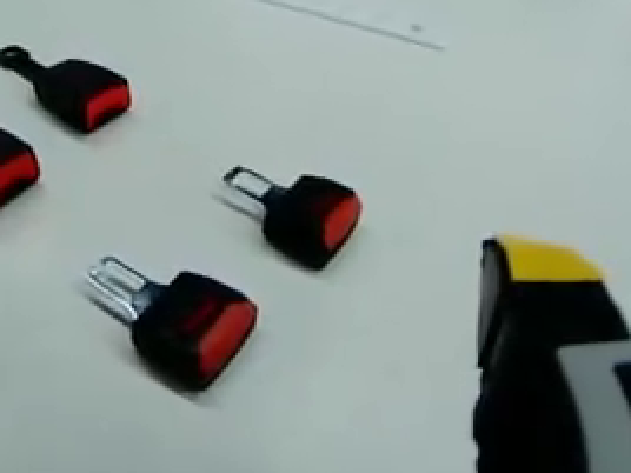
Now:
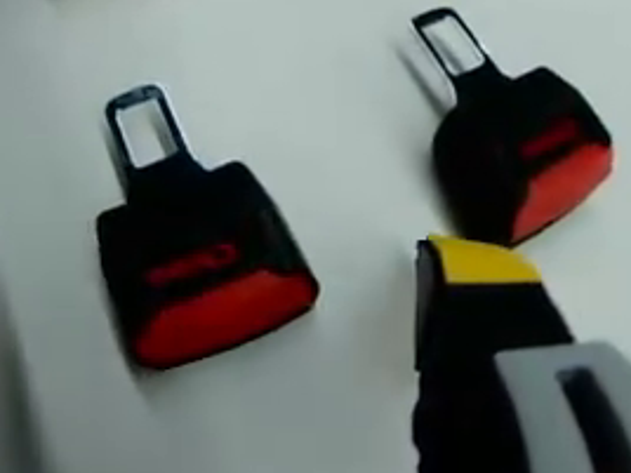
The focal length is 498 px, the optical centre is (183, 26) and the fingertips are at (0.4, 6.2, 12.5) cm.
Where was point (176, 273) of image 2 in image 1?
[196, 322]
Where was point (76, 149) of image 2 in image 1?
[73, 309]
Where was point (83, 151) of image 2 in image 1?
[79, 308]
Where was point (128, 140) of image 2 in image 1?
[113, 285]
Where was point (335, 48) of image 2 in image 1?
[184, 207]
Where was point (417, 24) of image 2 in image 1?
[226, 180]
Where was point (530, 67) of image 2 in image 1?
[296, 178]
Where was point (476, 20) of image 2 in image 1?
[255, 166]
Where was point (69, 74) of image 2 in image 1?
[36, 271]
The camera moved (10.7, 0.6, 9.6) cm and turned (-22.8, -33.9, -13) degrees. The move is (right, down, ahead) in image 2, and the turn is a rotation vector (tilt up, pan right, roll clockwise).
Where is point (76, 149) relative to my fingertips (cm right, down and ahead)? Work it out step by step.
Same point in image 1: (73, 309)
Lens distortion: too large to triangulate
Estimated depth ≈ 16.7 cm
Right of the camera ≈ -3.7 cm
Down from the camera ≈ 4.3 cm
Offset = (right, down, depth) - fingertips = (-3.7, 4.3, 16.7) - (0.4, 6.2, 12.5) = (-4.1, -1.9, 4.2) cm
Between the fingers? no
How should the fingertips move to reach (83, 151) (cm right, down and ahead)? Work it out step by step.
Same point in image 1: (79, 308)
Lens distortion: too large to triangulate
Estimated depth ≈ 16.6 cm
Right of the camera ≈ -3.5 cm
Down from the camera ≈ 4.3 cm
Offset = (right, down, depth) - fingertips = (-3.5, 4.3, 16.6) - (0.4, 6.2, 12.5) = (-3.9, -1.9, 4.1) cm
Between the fingers? no
